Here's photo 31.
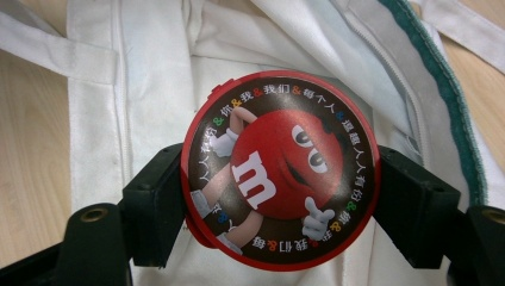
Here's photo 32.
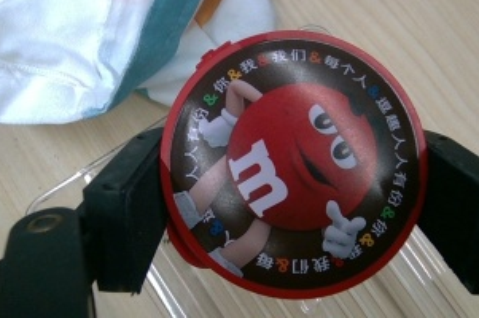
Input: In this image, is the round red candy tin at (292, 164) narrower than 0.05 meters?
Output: no
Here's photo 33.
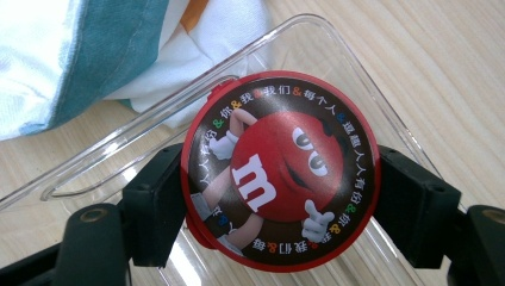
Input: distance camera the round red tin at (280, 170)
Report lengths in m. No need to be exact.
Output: 0.07 meters
